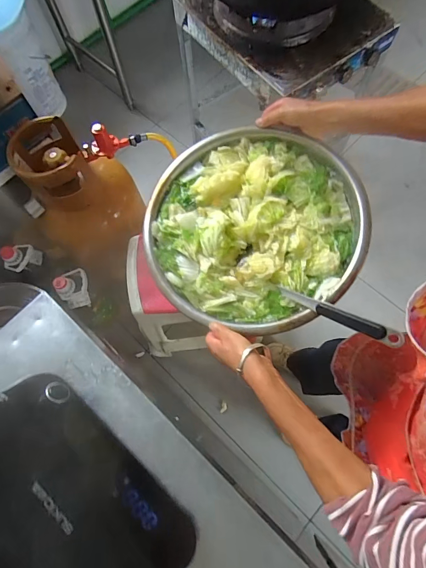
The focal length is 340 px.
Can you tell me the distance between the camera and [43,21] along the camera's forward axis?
1352 millimetres

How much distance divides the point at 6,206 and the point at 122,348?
610 mm

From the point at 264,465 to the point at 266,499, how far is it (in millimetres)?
100

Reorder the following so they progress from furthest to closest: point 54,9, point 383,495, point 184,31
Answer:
point 54,9 → point 184,31 → point 383,495

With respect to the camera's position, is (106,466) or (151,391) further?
(151,391)

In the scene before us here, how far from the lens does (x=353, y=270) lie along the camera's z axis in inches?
20.09

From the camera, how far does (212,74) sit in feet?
4.145

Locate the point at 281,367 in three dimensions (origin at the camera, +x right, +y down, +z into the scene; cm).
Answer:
(23.9, 29.1, 117.8)

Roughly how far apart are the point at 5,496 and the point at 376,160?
167.8cm

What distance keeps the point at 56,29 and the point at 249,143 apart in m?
1.368

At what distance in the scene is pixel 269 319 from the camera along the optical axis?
0.527 meters

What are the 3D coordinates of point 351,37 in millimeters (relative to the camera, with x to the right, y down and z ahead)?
(377, -669, 920)

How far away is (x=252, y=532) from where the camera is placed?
17.30 inches

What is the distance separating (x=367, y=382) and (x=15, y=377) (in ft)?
2.073

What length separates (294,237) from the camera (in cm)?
56.3

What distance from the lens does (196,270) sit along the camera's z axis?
57.7 centimetres

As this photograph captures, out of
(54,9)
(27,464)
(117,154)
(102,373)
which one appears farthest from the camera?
(54,9)

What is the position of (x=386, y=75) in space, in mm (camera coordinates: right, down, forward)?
(821, -988, 1600)

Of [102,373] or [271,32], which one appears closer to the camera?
[102,373]

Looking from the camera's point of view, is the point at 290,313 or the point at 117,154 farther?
the point at 117,154

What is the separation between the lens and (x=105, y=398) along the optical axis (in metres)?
0.499

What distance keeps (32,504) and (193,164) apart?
1.873ft

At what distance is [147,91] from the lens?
161.5 cm
